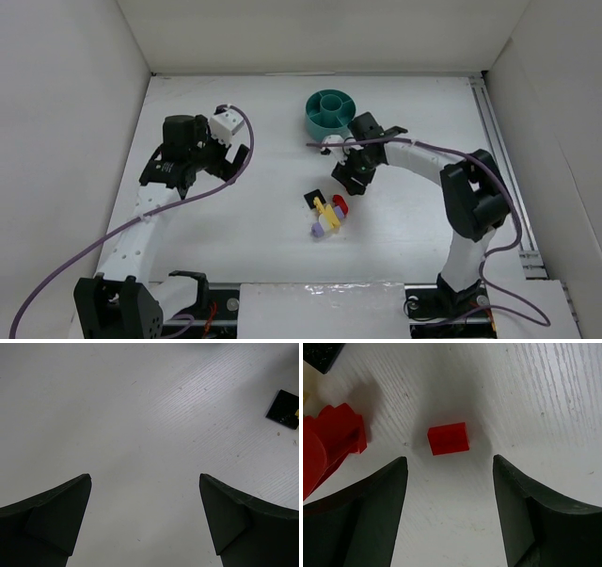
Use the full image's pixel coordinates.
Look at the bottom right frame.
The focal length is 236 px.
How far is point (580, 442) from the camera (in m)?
0.152
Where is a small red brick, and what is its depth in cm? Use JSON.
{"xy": [448, 438], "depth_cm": 14.7}
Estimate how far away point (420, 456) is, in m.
0.162
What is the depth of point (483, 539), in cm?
19.7
